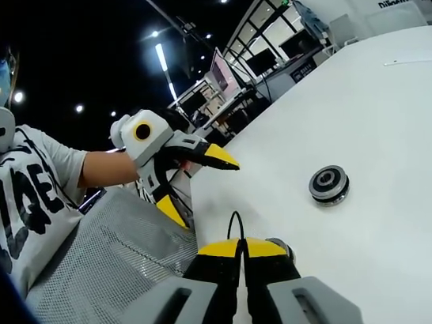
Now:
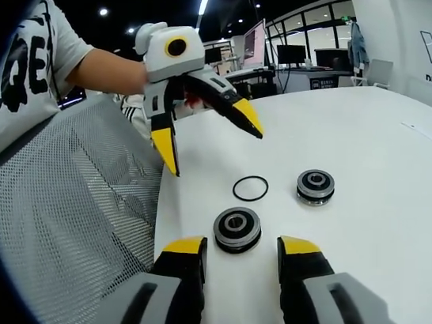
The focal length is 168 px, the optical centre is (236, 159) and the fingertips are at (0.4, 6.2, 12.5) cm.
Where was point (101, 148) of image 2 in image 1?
[134, 232]
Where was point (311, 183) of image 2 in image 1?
[322, 185]
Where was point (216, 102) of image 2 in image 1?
[195, 158]
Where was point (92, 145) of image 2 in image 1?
[125, 232]
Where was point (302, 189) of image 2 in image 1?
[317, 195]
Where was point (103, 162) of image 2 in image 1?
[142, 243]
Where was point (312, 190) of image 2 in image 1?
[326, 191]
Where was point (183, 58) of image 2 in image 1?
[153, 137]
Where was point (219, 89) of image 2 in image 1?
[191, 147]
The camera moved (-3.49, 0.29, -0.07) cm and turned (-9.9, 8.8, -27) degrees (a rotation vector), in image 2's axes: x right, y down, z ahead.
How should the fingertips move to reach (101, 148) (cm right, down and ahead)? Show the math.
Same point in image 1: (134, 232)
Lens distortion: too large to triangulate
Estimated depth: about 17.6 cm
Right of the camera: about -18.5 cm
Down from the camera: about -1.6 cm
Offset = (right, down, depth) - fingertips = (-18.5, -1.6, 17.6) - (0.4, 6.2, 12.5) = (-18.9, -7.8, 5.1) cm
Between the fingers? no
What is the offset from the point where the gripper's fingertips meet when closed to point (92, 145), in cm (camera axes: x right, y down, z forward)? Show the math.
Same point in image 1: (125, 232)
Lens distortion: too large to triangulate
Estimated depth: about 16.2 cm
Right of the camera: about -19.0 cm
Down from the camera: about -2.0 cm
Offset = (right, down, depth) - fingertips = (-19.0, -2.0, 16.2) - (0.4, 6.2, 12.5) = (-19.4, -8.2, 3.7) cm
Between the fingers? no
